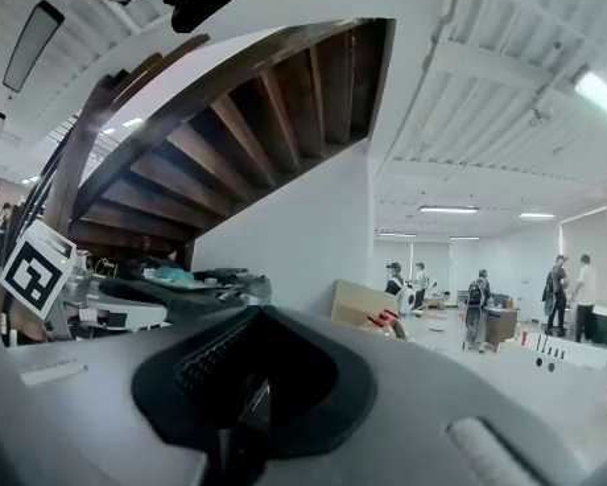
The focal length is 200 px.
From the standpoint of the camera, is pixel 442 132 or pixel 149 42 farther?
pixel 442 132

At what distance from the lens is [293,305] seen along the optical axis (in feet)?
5.988

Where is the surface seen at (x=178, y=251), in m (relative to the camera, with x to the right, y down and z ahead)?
(-1.344, 0.130, 1.928)

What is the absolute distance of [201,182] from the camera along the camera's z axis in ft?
4.395

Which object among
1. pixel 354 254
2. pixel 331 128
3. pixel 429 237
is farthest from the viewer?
pixel 429 237

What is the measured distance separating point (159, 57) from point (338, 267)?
2055 millimetres

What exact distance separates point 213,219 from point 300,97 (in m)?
1.422

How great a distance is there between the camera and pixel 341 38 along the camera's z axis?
72.4 centimetres

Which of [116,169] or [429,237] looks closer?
[116,169]

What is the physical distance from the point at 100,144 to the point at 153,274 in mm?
979

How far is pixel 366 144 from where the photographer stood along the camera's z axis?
1.812 metres

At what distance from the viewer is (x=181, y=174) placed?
1.131 meters

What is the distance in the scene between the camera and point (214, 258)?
6.251ft

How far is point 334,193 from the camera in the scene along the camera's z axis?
1.828 m

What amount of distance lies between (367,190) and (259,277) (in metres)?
1.233

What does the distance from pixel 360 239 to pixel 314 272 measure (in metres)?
0.505

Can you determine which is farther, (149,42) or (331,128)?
(331,128)

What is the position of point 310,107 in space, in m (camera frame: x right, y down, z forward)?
(0.074, -0.847, 1.101)

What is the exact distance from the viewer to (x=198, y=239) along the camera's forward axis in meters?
1.933

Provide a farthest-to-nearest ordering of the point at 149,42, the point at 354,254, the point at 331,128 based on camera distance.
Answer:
the point at 354,254 > the point at 331,128 > the point at 149,42

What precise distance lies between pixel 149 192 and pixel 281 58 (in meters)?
1.185

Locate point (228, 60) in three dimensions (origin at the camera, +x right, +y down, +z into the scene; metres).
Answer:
(-0.312, -0.835, 0.643)

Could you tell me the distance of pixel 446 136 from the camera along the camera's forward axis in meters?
1.722
